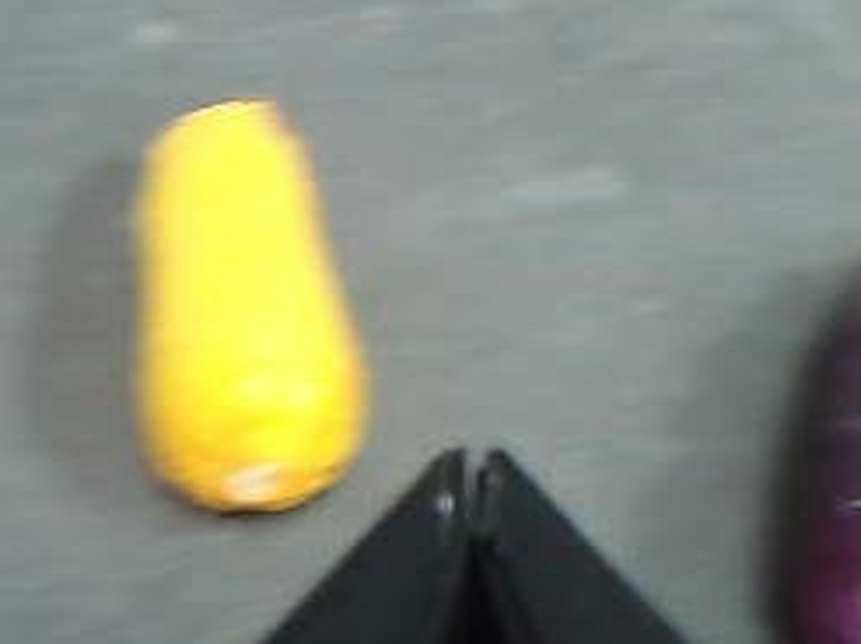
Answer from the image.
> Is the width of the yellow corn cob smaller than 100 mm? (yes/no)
yes
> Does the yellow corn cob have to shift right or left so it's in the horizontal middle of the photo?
right
